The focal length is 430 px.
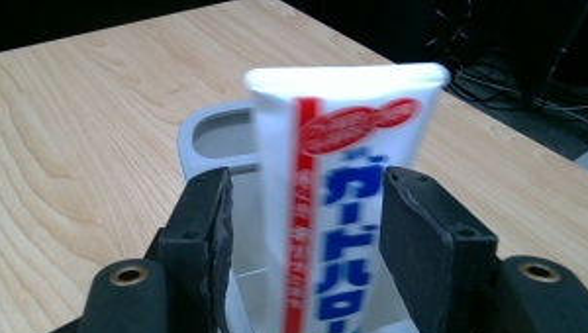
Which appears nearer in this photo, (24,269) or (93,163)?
(24,269)

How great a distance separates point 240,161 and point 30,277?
0.532ft

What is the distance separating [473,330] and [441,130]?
1.085ft

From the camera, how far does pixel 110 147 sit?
12.73 inches

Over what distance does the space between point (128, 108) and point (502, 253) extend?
12.27 inches

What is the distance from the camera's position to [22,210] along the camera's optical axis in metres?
0.27

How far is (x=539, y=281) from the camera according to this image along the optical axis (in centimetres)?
6.6

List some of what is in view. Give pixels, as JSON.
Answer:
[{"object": "upright toothpaste tube", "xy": [342, 220]}]

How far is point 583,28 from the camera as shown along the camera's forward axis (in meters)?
1.67

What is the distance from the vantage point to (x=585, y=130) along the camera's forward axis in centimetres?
159.7

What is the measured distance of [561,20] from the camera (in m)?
1.54

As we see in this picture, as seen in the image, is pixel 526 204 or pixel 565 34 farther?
pixel 565 34

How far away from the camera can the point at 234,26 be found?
0.50 metres

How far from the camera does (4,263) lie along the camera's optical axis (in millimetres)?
240

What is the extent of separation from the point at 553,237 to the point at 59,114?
39.1 centimetres

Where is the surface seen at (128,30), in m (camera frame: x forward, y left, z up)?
(0.471, 0.187, 0.154)

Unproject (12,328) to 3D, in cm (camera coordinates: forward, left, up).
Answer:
(21.2, 14.7, -8.5)

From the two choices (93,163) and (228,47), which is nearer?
(93,163)
